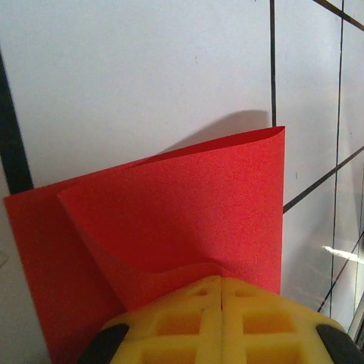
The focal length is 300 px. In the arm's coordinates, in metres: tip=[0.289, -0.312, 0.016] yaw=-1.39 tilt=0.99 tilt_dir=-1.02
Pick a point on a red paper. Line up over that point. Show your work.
Red paper: pixel (192, 205)
Spot straight below the gripper: (199, 286)
Offset right in the image ~ -0.008 m
Offset up in the image ~ 0.029 m
Image right, in the arm's axes = (cos(yaw), sin(yaw)) = (cos(-1.39), sin(-1.39)) = (0.180, -0.984)
Image up, in the arm's axes = (-sin(yaw), cos(yaw)) = (0.984, 0.180)
Move = offset right * image right + offset up * image up = -0.008 * (0.180, -0.984) + 0.029 * (0.984, 0.180) = (0.027, 0.013) m
Goal = tip + move = (0.289, -0.312) + (0.027, 0.013) = (0.316, -0.299) m
Distance to move = sqrt(0.027**2 + 0.013**2) = 0.030 m
Lined up before moving (within 0.02 m)? 0.030 >= 0.02, so no
